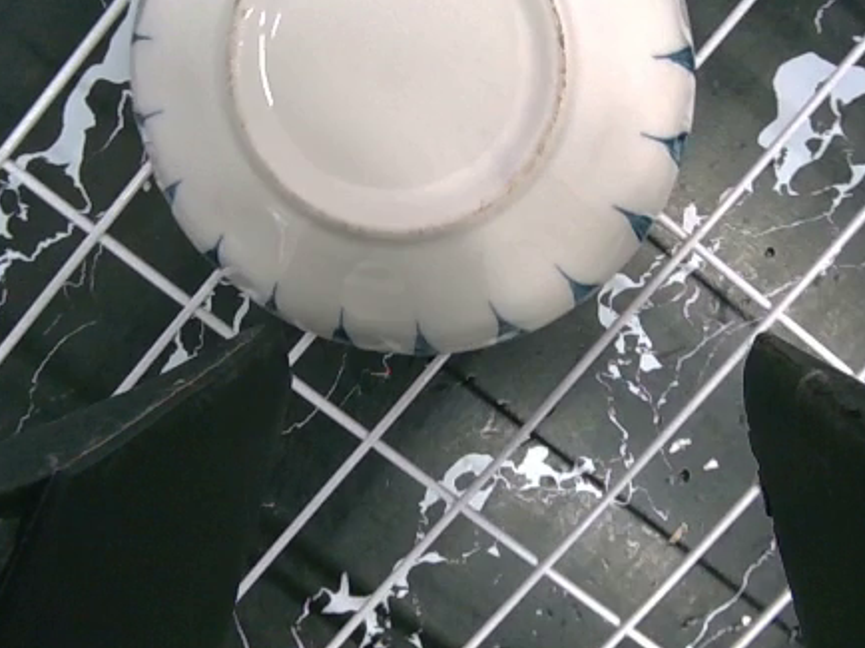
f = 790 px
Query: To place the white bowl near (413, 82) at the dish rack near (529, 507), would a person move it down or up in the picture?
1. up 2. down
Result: 2.
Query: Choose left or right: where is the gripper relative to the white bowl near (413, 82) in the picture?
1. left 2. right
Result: 2.
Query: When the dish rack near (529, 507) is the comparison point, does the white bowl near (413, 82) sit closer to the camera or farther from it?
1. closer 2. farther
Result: 1.
